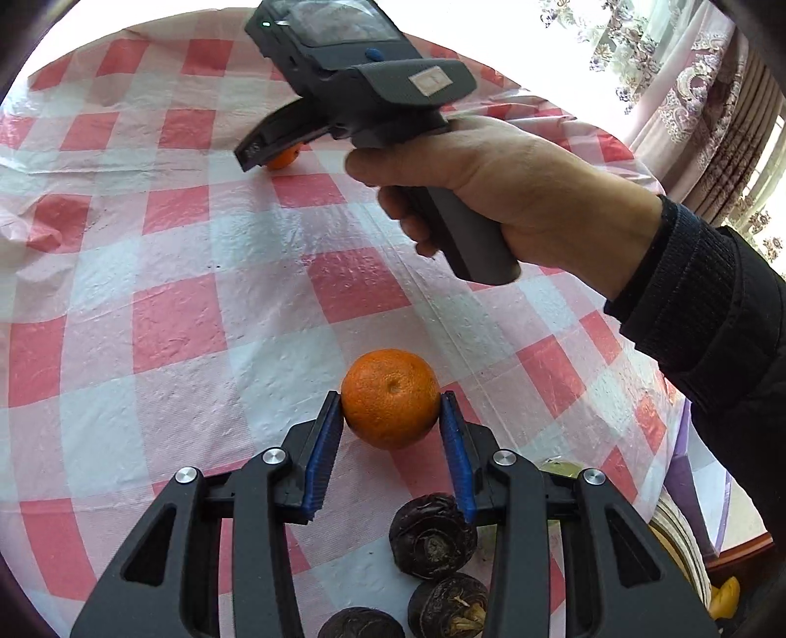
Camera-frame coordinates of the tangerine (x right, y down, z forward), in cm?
(-0.2, 2.6, 10.7)
